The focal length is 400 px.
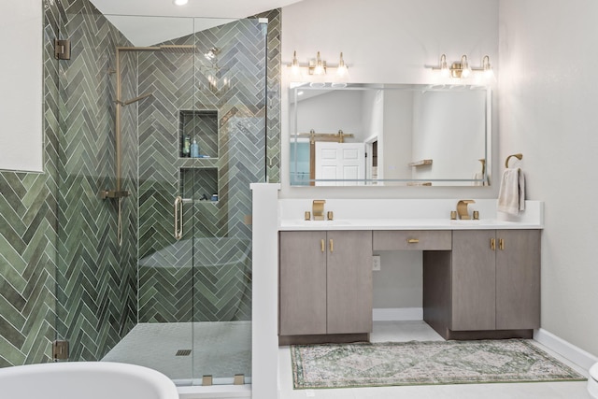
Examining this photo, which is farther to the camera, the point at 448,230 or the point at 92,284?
the point at 448,230

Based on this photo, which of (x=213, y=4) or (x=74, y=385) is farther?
(x=213, y=4)

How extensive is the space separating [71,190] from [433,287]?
2.62m

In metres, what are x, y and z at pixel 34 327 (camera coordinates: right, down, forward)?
(-1.19, 0.57, 1.79)

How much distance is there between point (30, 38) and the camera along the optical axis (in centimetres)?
178

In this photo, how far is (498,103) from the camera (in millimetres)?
3420

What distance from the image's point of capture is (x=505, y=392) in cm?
216

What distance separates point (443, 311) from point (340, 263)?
0.89 metres

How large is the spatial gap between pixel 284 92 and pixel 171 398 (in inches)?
103

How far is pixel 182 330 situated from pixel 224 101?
3.92 feet

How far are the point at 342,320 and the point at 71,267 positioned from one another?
5.66 ft

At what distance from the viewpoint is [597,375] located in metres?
1.16

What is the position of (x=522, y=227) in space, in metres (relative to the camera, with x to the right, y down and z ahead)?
(1.60, 0.20, 2.86)

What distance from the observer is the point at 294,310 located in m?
2.77

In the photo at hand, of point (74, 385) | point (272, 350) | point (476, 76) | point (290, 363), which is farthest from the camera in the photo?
point (476, 76)

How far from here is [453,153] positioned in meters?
3.37

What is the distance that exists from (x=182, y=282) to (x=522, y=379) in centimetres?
200

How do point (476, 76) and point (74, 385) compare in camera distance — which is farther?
point (476, 76)

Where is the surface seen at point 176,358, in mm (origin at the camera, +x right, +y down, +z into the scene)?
(-608, 786, 1977)

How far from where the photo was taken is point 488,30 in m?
3.39

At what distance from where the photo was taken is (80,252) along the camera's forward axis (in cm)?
208

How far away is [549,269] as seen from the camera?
279 centimetres

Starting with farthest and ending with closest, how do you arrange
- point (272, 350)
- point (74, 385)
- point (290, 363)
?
point (290, 363), point (272, 350), point (74, 385)
